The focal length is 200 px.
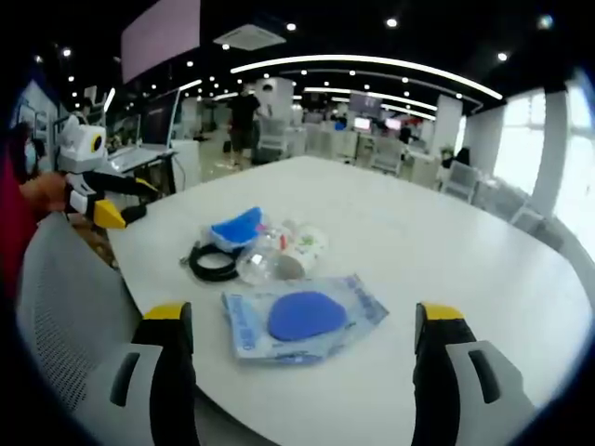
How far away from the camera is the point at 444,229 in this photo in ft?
1.756

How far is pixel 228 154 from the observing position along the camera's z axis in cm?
451.9

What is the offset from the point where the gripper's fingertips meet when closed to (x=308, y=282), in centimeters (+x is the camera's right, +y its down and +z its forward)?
(-0.1, 4.5, 17.7)

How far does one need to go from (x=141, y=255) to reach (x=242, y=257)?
0.239 m

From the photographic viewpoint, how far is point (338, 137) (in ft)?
11.356

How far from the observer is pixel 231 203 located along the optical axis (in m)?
0.561

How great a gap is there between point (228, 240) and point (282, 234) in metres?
0.102

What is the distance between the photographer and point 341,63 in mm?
3965

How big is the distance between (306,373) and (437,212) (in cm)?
74.6

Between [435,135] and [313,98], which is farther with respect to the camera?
[435,135]

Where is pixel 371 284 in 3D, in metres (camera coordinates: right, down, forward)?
(0.123, 0.116, 0.320)

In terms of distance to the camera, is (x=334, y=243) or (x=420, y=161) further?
(x=420, y=161)

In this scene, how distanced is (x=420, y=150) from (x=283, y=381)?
5841mm

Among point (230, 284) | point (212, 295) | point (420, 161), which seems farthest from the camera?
point (420, 161)

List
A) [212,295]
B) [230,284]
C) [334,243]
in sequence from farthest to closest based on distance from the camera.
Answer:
[334,243]
[230,284]
[212,295]

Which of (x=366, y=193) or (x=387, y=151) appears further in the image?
(x=387, y=151)

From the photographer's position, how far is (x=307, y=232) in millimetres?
339

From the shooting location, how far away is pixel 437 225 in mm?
555

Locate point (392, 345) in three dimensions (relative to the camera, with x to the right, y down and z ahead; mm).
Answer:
(127, 176, 213)

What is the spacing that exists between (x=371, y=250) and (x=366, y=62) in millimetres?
5379

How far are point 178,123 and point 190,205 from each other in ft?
16.589

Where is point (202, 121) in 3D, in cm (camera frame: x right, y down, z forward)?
(-274.6, -271.0, 447.1)

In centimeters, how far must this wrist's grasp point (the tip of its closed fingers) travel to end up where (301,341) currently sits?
13.3

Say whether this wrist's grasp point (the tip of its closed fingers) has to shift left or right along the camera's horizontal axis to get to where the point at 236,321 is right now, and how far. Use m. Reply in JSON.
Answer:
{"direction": "left", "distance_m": 0.090}

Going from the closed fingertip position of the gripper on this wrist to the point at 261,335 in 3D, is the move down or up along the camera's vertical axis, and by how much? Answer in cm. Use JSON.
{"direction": "down", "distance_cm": 8.7}

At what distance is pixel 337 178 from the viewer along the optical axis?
875 mm

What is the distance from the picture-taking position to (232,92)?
15.364 ft
